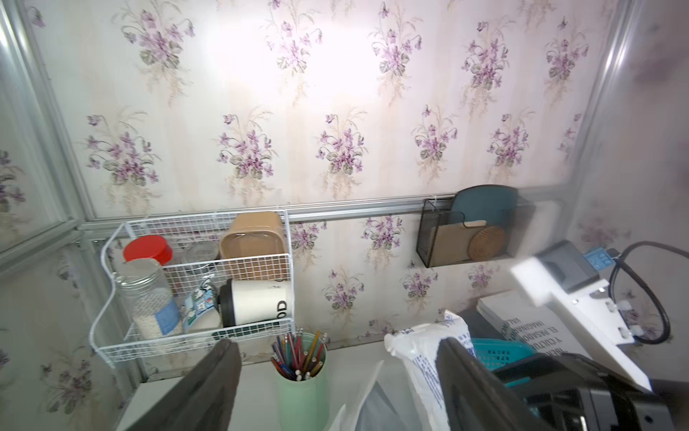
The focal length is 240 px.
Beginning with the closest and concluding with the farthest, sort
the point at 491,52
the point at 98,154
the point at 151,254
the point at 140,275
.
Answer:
the point at 140,275 < the point at 151,254 < the point at 98,154 < the point at 491,52

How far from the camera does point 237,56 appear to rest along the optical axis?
0.46 metres

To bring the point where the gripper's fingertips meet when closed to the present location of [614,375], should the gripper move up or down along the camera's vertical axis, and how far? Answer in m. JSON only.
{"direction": "down", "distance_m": 0.048}

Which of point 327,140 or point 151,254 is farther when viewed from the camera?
point 327,140

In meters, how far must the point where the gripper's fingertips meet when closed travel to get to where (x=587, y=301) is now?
0.17

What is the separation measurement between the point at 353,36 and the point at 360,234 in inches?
16.41

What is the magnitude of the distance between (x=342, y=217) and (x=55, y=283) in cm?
56.2

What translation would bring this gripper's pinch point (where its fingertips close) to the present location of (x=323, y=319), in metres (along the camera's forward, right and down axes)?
(0.592, -0.048, 0.234)

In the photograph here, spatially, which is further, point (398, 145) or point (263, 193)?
point (398, 145)

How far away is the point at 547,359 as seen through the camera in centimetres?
18.6

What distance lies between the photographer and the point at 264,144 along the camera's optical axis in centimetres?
51.9

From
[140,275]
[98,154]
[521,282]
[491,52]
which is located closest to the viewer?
[521,282]

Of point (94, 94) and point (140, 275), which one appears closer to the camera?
point (140, 275)

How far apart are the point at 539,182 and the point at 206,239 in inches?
35.39

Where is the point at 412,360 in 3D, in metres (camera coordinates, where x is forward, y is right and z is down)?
(0.192, 0.057, 0.110)

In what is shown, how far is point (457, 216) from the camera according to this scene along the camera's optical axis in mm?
571

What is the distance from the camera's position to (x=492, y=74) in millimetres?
577

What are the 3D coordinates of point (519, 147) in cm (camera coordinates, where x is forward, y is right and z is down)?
(65.7, 48.7, -16.5)

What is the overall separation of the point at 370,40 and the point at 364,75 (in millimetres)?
63

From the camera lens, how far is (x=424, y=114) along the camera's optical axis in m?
0.58

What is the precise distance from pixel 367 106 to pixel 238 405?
27.01 inches

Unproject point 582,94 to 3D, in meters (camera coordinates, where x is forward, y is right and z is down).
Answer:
(0.638, 0.640, -0.292)

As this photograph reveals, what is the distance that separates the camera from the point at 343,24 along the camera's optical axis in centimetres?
47.9

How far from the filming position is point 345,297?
68.4 centimetres

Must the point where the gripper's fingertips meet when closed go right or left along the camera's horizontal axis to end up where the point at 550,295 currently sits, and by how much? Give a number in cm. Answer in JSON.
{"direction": "right", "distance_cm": 14.3}

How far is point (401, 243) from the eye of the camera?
676 millimetres

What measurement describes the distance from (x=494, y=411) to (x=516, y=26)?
75.3 centimetres
